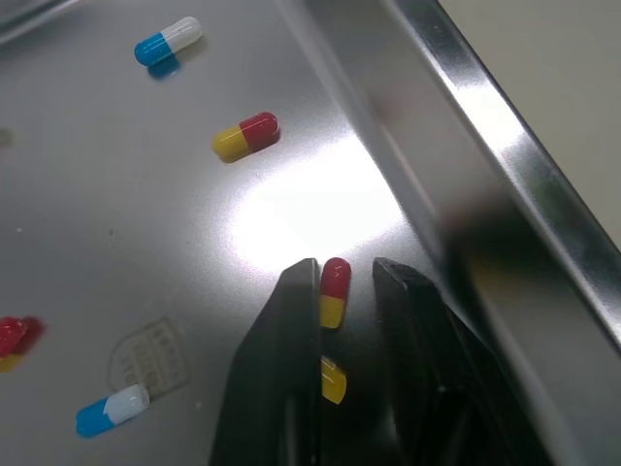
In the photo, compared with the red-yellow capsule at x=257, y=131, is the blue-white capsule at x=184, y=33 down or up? up
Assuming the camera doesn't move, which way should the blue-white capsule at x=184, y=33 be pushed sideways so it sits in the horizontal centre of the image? right
